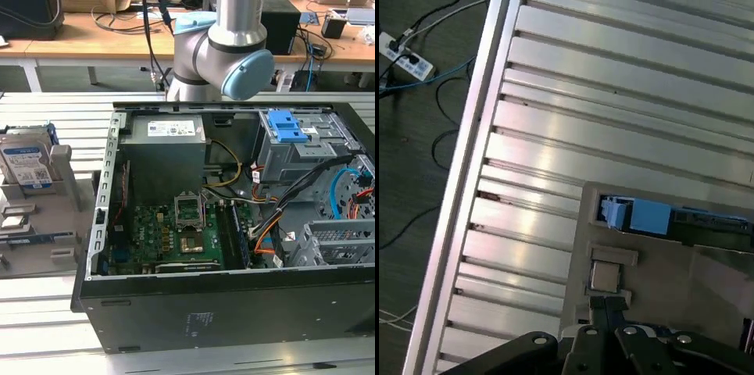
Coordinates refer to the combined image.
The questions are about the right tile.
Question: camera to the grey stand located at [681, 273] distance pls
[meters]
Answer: 0.358 meters.

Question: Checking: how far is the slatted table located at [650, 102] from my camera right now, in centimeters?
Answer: 37.6 centimeters, roughly.

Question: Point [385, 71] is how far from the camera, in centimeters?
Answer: I'd estimate 119.3 centimeters.

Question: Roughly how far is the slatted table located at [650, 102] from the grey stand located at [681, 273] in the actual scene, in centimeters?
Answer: Straight line: 21.0 centimeters.

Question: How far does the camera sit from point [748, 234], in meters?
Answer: The depth is 0.212 meters.

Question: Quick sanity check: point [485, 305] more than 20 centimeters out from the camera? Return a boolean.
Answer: True

